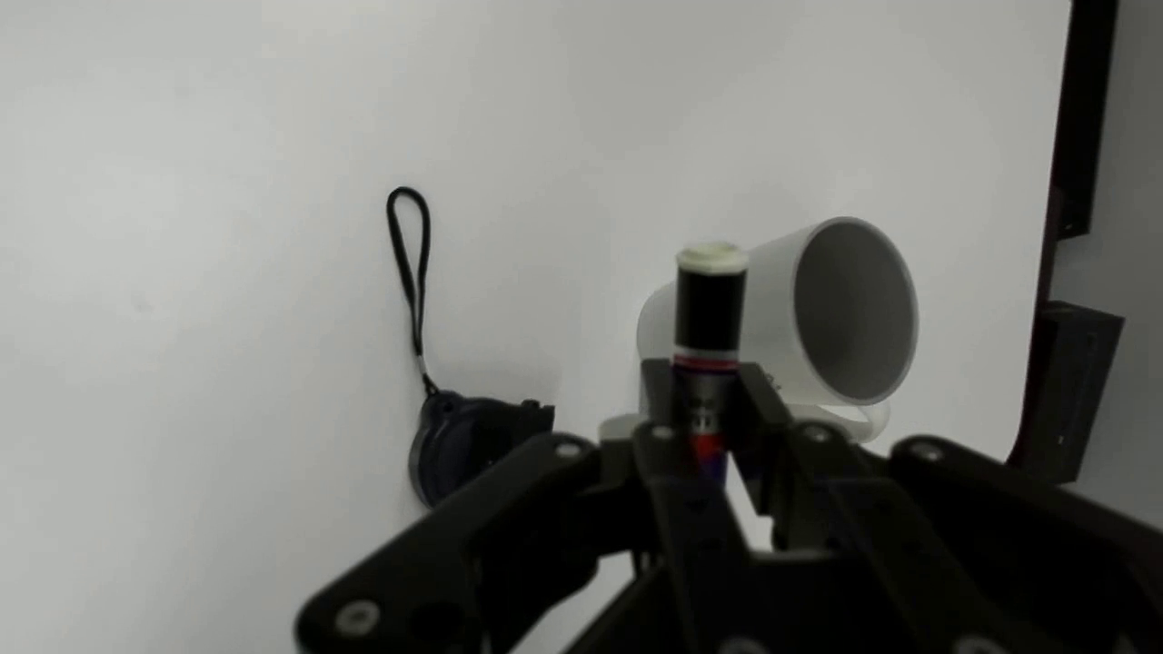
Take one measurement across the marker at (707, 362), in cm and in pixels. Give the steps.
Actual size: about 1.5 cm
Opposite edges: (672, 361), (738, 363)
Apparent size = sqrt((738 - 672)^2 + (363 - 361)^2) = 66 px
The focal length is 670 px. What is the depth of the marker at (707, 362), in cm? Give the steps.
Distance = focal length * actual size / apparent size = 670 * 1.5 / 66 = 15.2 cm
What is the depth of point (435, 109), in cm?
34.6
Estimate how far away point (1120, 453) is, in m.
0.78
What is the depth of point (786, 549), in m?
0.13
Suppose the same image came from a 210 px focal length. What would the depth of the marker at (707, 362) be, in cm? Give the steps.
Distance = focal length * actual size / apparent size = 210 * 1.5 / 66 = 4.8 cm
